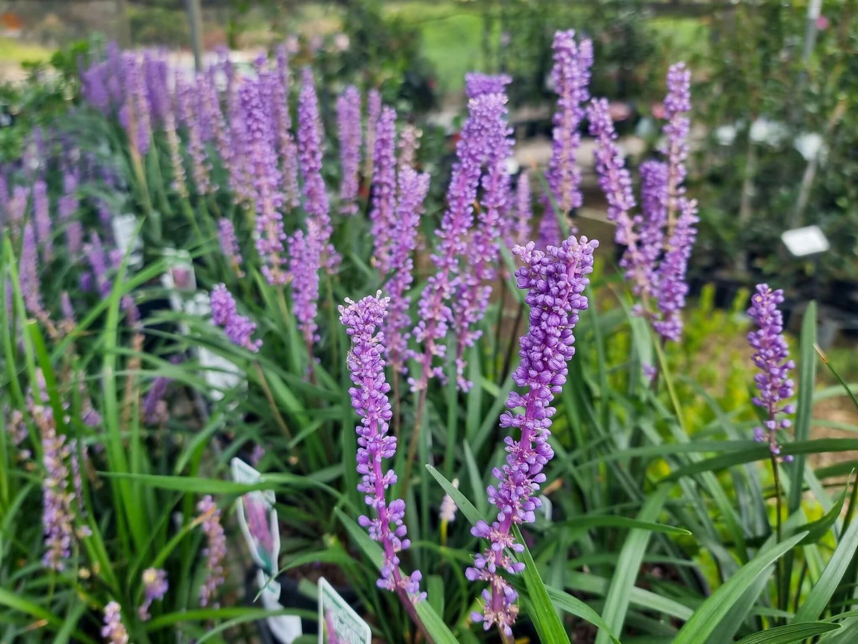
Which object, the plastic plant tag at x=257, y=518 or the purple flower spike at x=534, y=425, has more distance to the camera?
The plastic plant tag.

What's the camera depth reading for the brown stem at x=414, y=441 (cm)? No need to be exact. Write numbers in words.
Fifty-one centimetres.

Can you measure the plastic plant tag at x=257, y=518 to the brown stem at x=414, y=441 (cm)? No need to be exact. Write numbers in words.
Eleven centimetres.

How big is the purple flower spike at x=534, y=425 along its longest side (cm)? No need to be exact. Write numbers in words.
Fifteen centimetres.

